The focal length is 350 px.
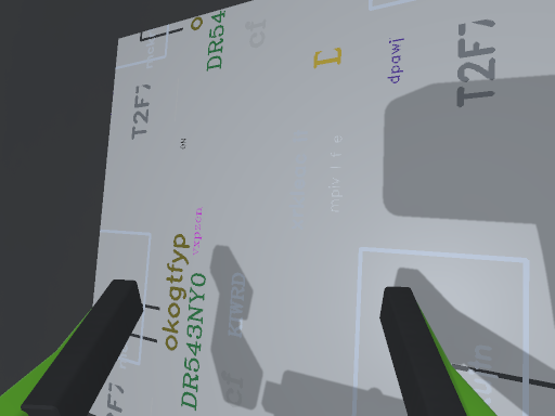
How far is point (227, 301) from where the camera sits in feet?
0.515

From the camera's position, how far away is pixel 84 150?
0.213 m

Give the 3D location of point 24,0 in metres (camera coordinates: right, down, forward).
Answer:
(-0.187, -0.153, 0.260)

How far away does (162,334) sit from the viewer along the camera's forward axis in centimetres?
17.2

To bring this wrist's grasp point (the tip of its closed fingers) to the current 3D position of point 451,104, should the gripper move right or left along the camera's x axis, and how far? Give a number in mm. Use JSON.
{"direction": "right", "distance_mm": 66}

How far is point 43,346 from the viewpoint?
0.696 feet

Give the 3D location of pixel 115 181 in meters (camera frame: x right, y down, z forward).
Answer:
(-0.090, -0.015, 0.197)

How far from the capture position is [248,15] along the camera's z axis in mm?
166

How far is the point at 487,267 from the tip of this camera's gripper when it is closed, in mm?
74

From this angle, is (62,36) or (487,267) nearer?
(487,267)

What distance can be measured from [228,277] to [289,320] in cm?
3.4

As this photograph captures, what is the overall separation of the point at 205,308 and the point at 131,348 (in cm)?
5.2

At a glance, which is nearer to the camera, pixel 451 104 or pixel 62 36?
pixel 451 104

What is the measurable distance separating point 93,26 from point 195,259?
6.53 inches

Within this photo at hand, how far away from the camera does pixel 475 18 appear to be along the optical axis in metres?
0.123

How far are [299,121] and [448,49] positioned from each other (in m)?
0.060

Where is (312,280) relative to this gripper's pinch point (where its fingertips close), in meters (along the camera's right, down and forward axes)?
(0.020, 0.000, 0.031)

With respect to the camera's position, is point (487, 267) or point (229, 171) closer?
point (487, 267)

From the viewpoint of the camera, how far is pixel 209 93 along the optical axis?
0.173m

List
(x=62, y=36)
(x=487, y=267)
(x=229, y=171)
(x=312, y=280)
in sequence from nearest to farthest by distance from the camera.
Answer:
1. (x=487, y=267)
2. (x=312, y=280)
3. (x=229, y=171)
4. (x=62, y=36)

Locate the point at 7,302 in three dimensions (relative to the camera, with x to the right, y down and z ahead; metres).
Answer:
(-0.179, 0.063, 0.234)

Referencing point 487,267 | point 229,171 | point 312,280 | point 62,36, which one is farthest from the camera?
point 62,36

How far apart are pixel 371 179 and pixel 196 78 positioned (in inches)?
4.06

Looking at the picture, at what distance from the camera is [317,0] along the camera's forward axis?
0.495ft

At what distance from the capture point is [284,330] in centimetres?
14.3

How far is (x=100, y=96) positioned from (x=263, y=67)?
4.40 inches
